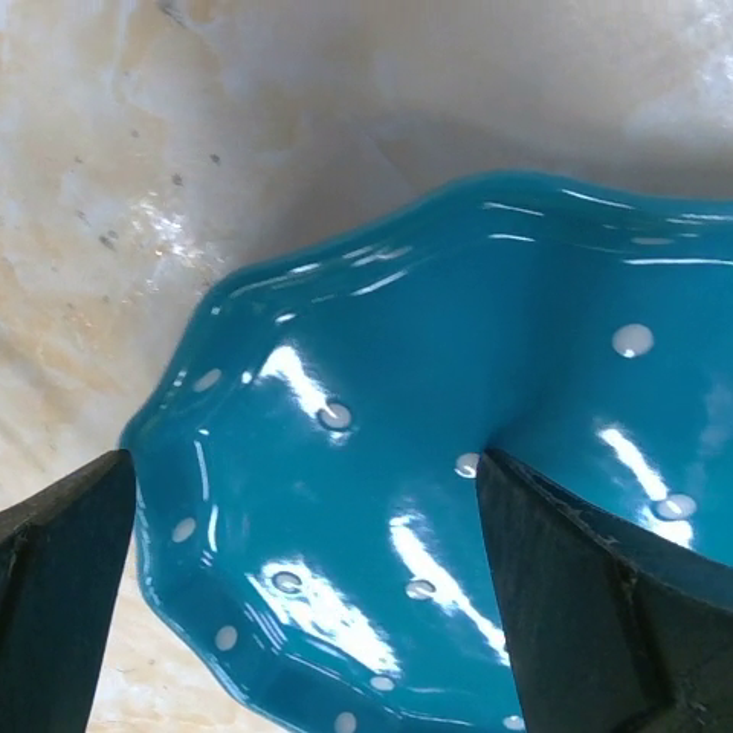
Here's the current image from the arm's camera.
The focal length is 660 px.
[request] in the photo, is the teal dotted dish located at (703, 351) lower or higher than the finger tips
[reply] Higher
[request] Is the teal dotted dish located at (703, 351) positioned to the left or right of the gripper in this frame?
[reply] Right
